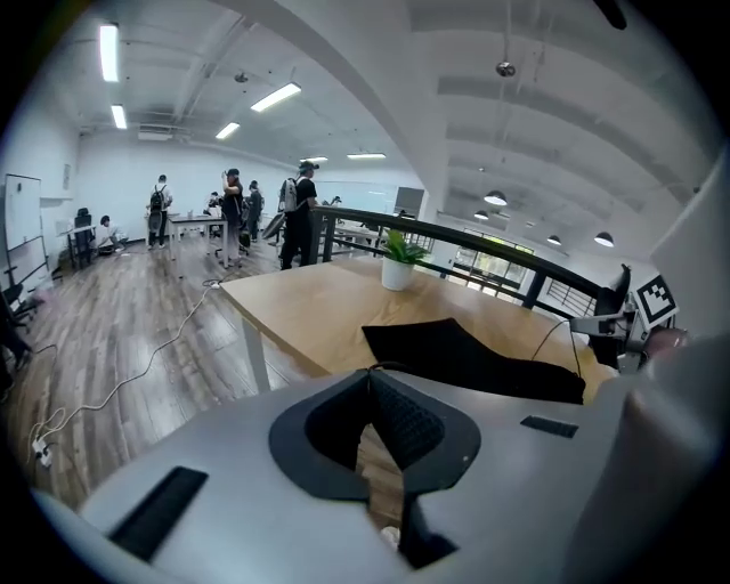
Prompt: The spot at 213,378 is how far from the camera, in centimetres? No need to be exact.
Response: I'd say 77 centimetres.

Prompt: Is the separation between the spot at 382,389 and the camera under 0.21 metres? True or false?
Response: True.

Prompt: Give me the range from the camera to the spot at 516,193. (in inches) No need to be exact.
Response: Roughly 141 inches from the viewpoint.

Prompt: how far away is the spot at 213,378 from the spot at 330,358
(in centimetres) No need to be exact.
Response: The distance is about 110 centimetres.

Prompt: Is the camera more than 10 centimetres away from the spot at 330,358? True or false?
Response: True.

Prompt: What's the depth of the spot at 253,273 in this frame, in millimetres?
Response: Roughly 2293 millimetres from the viewpoint.

